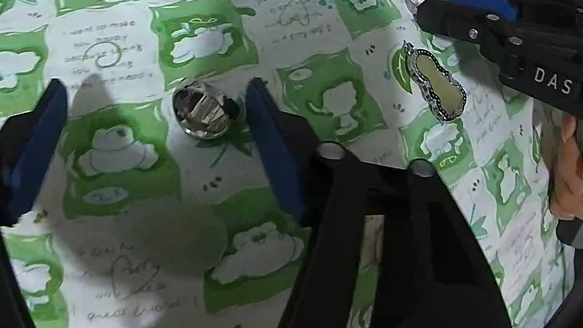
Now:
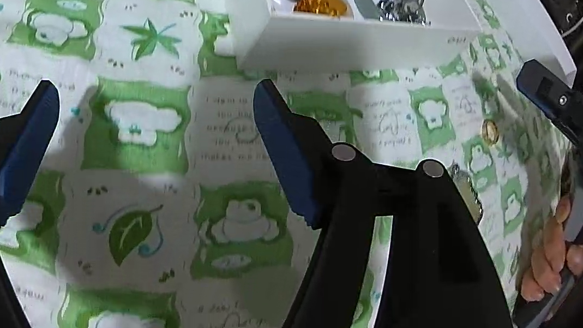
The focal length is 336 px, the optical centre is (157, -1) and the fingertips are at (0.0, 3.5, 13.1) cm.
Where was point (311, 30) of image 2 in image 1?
out of view
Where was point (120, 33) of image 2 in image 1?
out of view
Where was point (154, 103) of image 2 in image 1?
[14, 49]
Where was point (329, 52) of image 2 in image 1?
out of view
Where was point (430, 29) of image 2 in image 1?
out of view
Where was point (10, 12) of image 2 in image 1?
out of view
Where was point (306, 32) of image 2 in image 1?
out of view
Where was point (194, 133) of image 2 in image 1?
[52, 68]
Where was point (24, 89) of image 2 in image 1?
out of view
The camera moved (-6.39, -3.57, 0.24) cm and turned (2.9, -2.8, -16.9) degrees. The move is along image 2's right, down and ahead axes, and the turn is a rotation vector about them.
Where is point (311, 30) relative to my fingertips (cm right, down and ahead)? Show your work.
Match in image 1: out of view, so can't triangulate
Depth ≈ 14.2 cm
Right of the camera ≈ 7.0 cm
Down from the camera ≈ 1.4 cm
From the fingertips = (right, down, depth) - fingertips = (7.0, 1.4, 14.2) - (0.0, 3.5, 13.1) = (7.0, -2.1, 1.1) cm
Between the fingers? no
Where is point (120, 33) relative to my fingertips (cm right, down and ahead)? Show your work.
Match in image 1: out of view, so can't triangulate
Depth ≈ 17.1 cm
Right of the camera = (x - centre x) * depth / focal length = (120 - 157) * 17.1 / 336 = -1.9 cm
Down from the camera = (y - centre y) * depth / focal length = (33 - (-1)) * 17.1 / 336 = 1.7 cm
From the fingertips = (right, down, depth) - fingertips = (-1.9, 1.7, 17.1) - (0.0, 3.5, 13.1) = (-1.9, -1.8, 4.0) cm
Between the fingers? no
